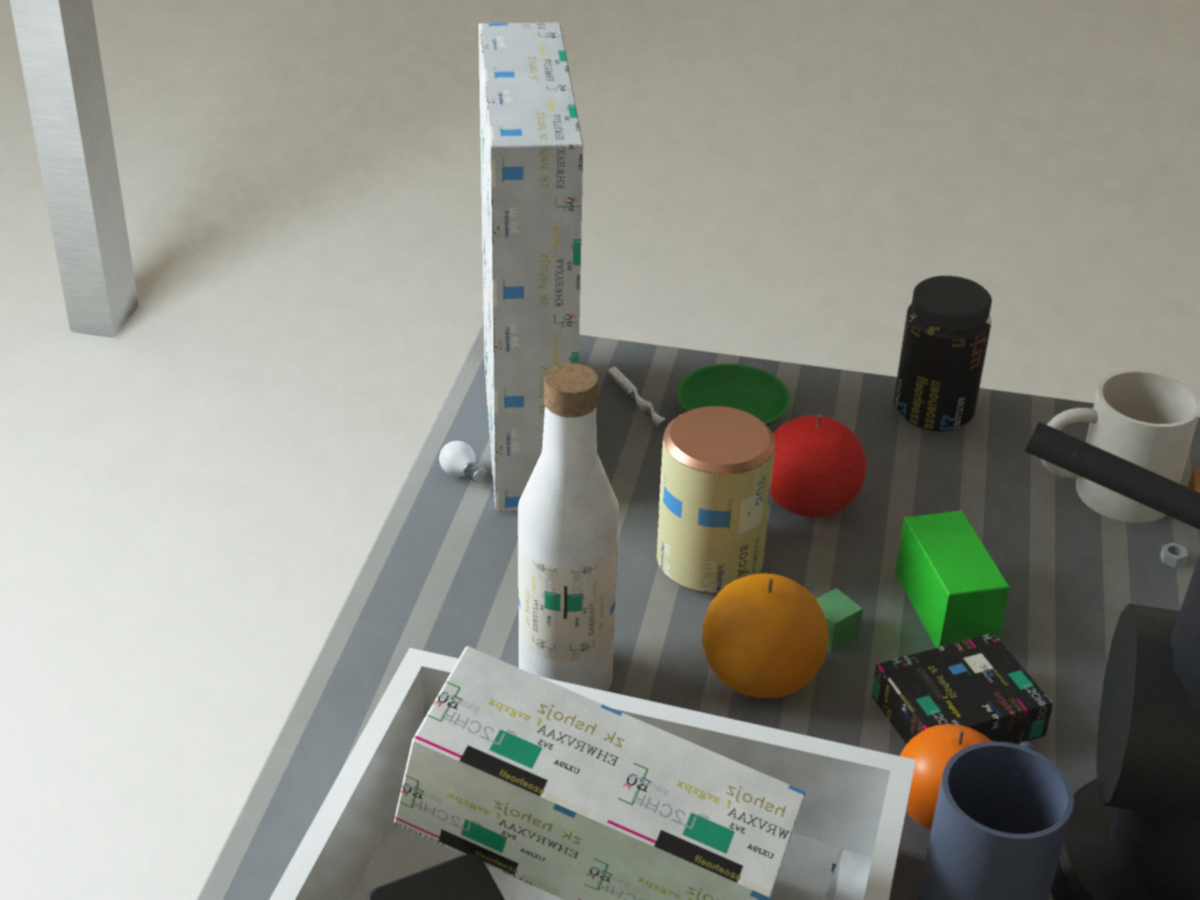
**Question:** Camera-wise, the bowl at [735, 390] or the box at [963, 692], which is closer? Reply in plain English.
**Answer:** Looks like the box.

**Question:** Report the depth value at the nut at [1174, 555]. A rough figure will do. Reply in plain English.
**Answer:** It's roughly 123cm from the lens.

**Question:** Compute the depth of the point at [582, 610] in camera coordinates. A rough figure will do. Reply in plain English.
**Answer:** The point at [582, 610] sits about 106cm away.

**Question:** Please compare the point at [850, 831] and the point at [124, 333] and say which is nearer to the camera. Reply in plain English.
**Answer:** The closer one is the point at [850, 831].

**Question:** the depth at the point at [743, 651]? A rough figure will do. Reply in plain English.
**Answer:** The camera is 107cm from the point at [743, 651].

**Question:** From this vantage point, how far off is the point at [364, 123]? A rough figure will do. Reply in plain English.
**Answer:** It's roughly 319cm from the lens.

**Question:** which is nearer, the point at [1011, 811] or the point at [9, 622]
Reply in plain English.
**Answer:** That would be the point at [1011, 811].

